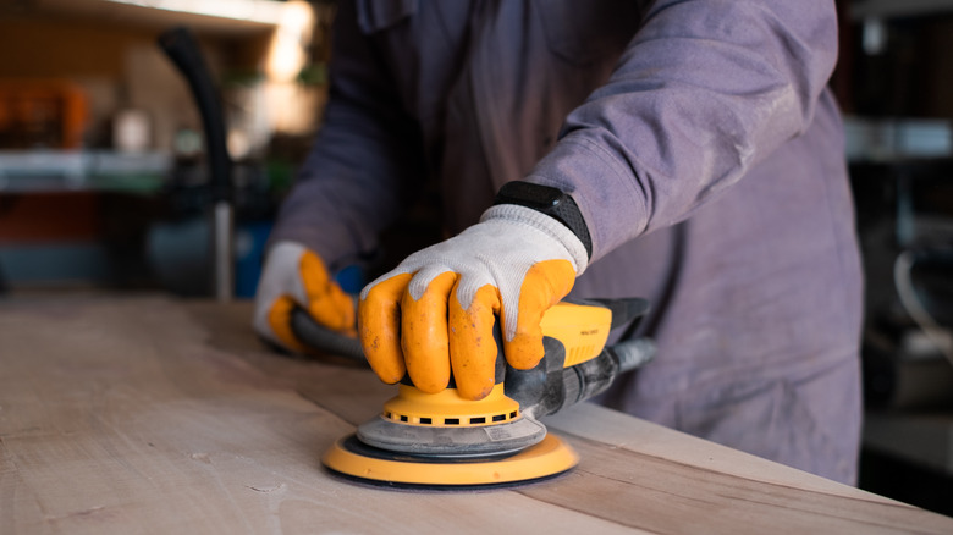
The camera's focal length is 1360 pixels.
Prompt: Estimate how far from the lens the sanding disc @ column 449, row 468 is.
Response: Approximately 0.805 metres

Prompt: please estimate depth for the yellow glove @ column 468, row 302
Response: Approximately 0.780 metres

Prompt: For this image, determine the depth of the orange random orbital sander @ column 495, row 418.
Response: Approximately 0.829 metres

